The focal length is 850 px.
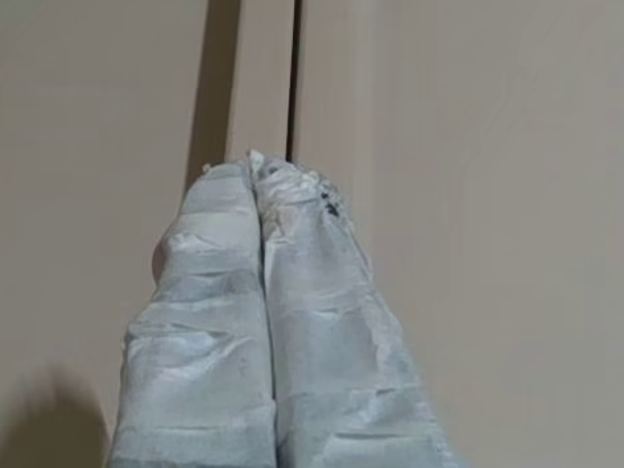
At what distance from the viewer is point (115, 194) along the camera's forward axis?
255 mm

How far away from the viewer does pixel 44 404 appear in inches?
8.83

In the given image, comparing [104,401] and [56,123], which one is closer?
[104,401]

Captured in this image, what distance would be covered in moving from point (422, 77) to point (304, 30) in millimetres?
42

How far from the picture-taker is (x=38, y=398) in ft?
0.74

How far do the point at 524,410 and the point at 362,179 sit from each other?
8.1cm

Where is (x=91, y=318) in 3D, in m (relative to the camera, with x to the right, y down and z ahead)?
(-0.063, 0.024, 0.237)

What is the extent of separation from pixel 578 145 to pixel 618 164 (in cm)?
1.3

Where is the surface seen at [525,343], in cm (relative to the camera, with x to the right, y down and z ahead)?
(5.8, 3.1, 24.9)

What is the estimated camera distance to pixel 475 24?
29.9 cm

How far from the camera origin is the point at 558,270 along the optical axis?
0.26 metres

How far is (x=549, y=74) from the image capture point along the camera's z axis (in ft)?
0.96

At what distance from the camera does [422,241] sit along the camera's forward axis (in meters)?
0.26

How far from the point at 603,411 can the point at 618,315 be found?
0.097 ft

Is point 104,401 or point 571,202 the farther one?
point 571,202

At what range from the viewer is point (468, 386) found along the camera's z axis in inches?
9.49

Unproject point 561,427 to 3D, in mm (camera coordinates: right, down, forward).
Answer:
(65, 52, 240)

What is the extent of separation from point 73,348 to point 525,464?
12.6cm

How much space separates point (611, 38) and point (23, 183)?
202mm

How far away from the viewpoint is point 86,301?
0.24m

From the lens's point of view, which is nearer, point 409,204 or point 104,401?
point 104,401
